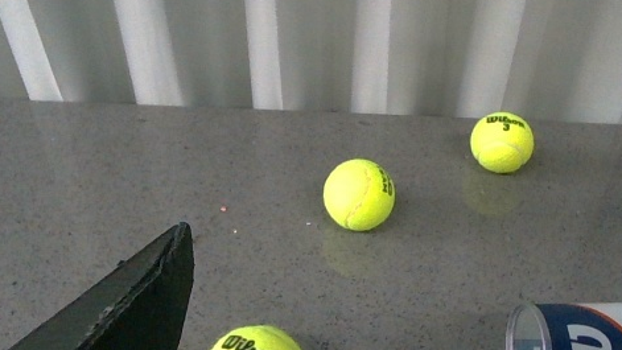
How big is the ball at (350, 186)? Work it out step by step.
True size ≈ 6.6 cm
Edges: (333, 169), (384, 219)
Size in the image = √((384 − 333)² + (219 − 169)²) = 71 px
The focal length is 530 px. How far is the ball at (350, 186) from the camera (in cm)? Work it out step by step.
Distance = focal length × true size / size in the image = 530 × 6.6 / 71 = 49.3 cm
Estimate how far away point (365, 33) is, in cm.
65.8
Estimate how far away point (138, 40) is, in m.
0.648
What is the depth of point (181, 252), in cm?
9.4
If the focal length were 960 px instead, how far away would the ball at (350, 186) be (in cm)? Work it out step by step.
Distance = focal length × true size / size in the image = 960 × 6.6 / 71 = 89.2 cm
